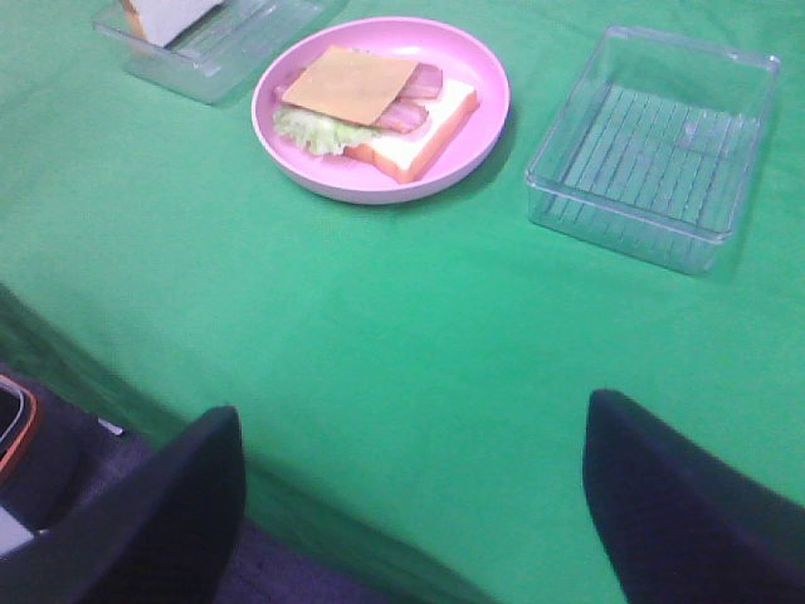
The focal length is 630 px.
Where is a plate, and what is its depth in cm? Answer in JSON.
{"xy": [345, 179], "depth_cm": 48.1}
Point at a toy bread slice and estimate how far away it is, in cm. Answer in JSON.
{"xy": [157, 22], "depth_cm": 58.8}
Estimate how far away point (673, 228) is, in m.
0.39
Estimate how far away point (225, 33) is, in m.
0.59
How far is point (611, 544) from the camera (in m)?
0.11
